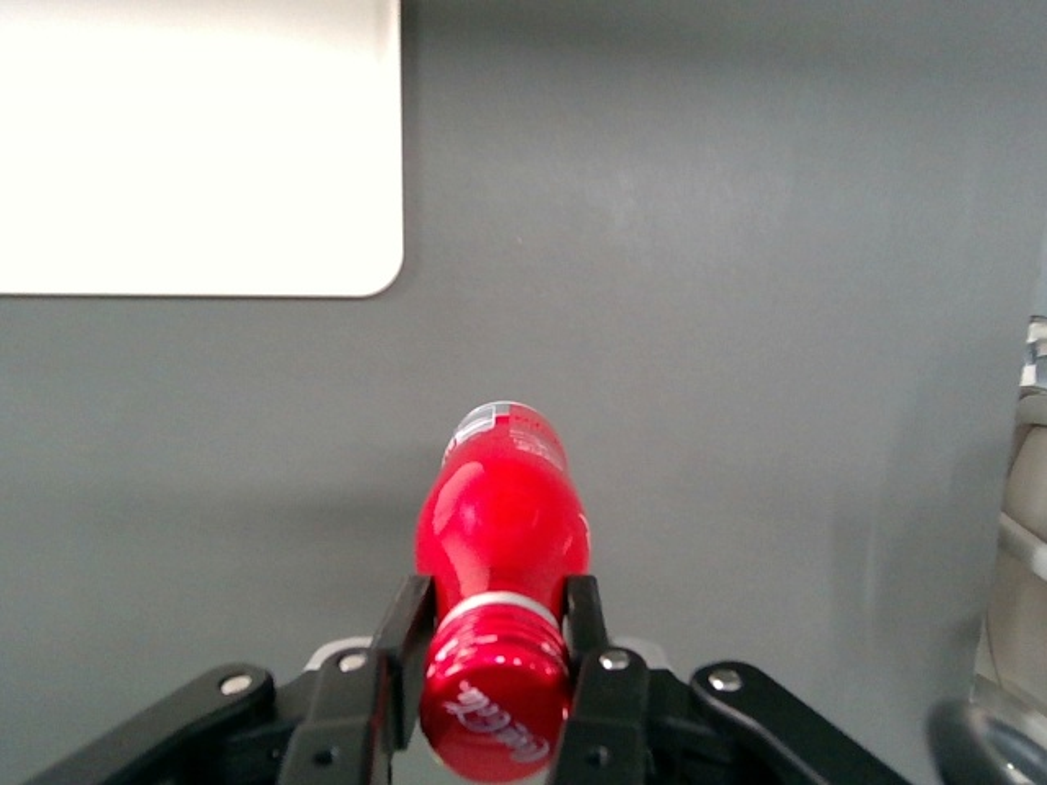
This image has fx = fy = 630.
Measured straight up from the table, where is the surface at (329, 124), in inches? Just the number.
0.0
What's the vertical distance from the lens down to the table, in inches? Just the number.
19.1
